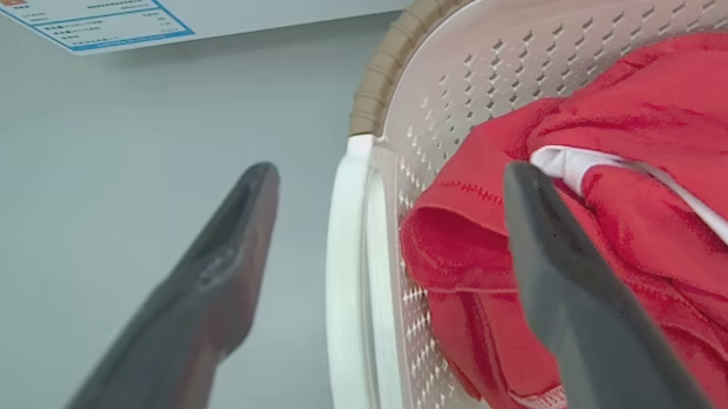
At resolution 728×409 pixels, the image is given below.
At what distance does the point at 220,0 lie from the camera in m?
0.287

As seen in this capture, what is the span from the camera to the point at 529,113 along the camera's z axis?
211mm

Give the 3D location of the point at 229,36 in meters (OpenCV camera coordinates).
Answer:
(-0.080, -0.100, 0.338)

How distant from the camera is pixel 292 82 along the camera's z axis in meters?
0.332

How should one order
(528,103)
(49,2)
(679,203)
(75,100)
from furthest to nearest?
(75,100) > (49,2) > (528,103) > (679,203)

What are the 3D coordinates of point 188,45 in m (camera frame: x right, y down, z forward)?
(-0.104, -0.096, 0.340)

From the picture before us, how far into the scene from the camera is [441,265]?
0.189 m

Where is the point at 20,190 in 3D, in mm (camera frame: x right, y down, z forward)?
(-199, -8, 338)

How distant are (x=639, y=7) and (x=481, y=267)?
0.110 m

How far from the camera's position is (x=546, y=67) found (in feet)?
0.707

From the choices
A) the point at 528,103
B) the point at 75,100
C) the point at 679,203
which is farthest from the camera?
the point at 75,100

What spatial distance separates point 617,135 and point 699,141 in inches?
1.08

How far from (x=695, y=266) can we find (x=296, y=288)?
0.202 meters

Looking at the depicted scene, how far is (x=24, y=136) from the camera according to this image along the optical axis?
34.2cm

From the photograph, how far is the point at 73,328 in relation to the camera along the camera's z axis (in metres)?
0.324

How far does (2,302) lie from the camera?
329mm

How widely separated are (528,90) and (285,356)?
0.624ft

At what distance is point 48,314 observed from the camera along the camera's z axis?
0.326m

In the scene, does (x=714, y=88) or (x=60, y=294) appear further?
(x=60, y=294)

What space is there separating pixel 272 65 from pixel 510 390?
0.739 ft

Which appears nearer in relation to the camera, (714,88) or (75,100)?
(714,88)

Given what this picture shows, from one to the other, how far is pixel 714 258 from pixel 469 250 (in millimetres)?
76

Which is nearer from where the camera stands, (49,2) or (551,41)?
(551,41)
